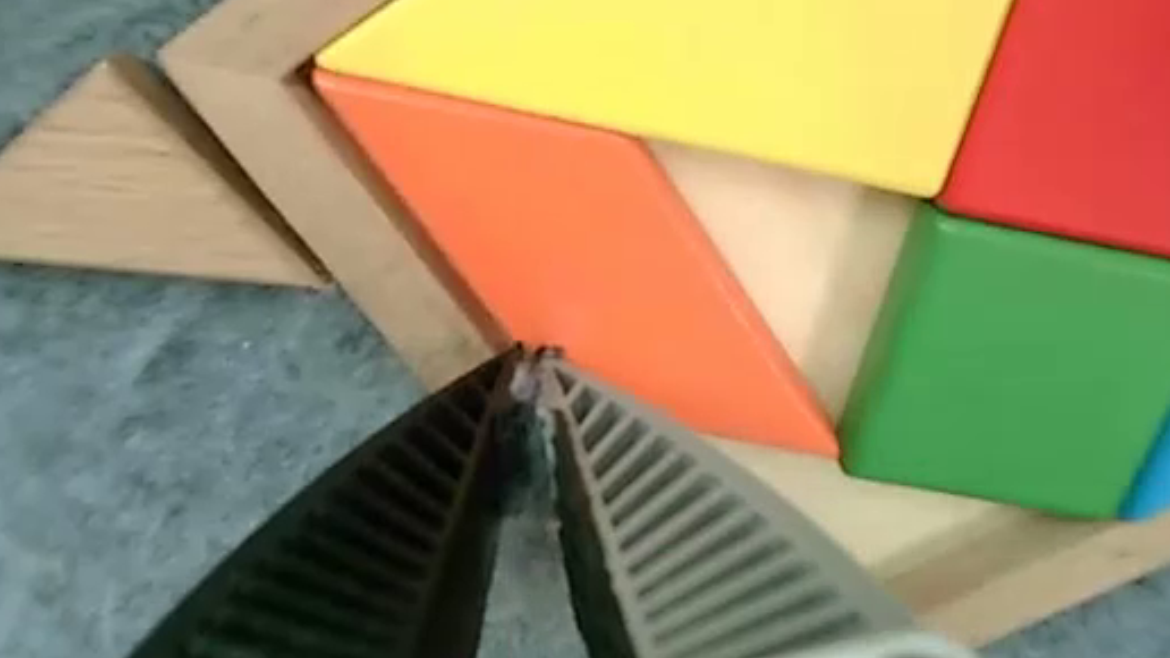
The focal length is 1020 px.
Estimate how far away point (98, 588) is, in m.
0.148
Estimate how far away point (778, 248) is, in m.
0.123
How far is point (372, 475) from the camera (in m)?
0.104
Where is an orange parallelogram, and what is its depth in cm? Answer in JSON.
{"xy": [586, 257], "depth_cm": 11.9}
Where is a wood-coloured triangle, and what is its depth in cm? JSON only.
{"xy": [121, 184], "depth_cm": 11.5}
